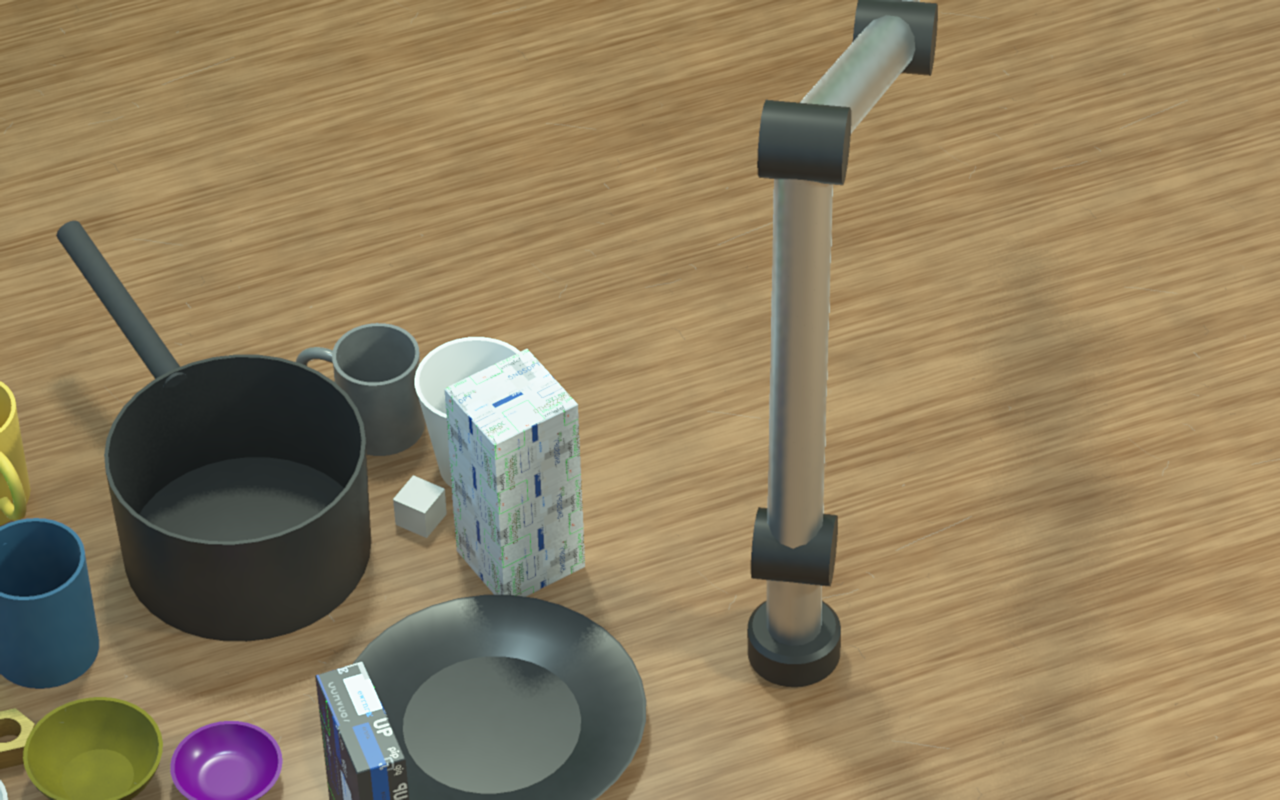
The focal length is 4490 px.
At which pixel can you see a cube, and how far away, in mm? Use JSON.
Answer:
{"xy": [419, 506], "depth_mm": 3503}

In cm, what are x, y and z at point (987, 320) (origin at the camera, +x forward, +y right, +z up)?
(367.3, 28.4, 6.5)

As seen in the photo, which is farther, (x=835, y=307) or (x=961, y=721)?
(x=835, y=307)

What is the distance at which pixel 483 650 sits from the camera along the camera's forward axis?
3.430 m

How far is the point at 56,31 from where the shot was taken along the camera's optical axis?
3.946 m

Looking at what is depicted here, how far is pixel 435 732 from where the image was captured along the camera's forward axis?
3.377 m

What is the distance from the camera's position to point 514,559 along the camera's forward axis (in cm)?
343.7

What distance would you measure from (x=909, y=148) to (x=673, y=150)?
0.658 ft

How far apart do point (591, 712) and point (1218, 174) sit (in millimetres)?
787

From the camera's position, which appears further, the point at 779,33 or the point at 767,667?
the point at 779,33

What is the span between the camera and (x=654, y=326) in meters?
3.676

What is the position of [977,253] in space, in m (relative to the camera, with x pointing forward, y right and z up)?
(3.727, 0.280, 0.122)

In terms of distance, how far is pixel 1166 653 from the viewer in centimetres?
342.1

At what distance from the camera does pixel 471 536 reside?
346.5 centimetres

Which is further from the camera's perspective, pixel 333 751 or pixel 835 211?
pixel 835 211

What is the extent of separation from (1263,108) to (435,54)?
2.354ft

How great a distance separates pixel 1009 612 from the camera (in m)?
3.453

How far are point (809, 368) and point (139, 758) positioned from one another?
1.952ft
